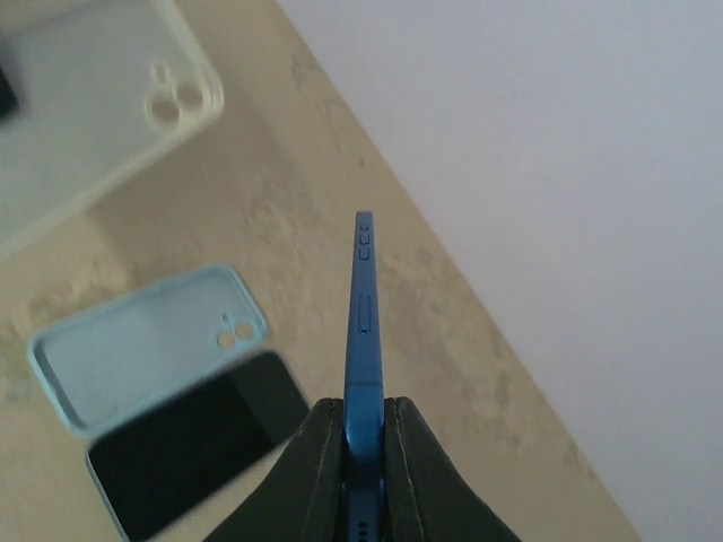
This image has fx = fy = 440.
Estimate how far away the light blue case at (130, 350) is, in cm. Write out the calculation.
Actual span ≈ 15.3 cm
Opposite edges: (47, 395), (246, 289)
Span in pixels = √((246 − 47)² + (395 − 289)²) = 225 px
Distance from the camera = focal length × actual span ÷ span in pixels = 440 × 15.3 ÷ 225 = 29.9 cm
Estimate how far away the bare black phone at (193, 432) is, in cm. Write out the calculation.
Actual span ≈ 6.8 cm
Opposite edges: (174, 398), (223, 485)
Span in pixels = √((223 − 174)² + (485 − 398)²) = 100 px
Distance from the camera = focal length × actual span ÷ span in pixels = 440 × 6.8 ÷ 100 = 29.9 cm
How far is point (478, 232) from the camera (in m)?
0.518
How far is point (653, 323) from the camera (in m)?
0.429
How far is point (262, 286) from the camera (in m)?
0.391
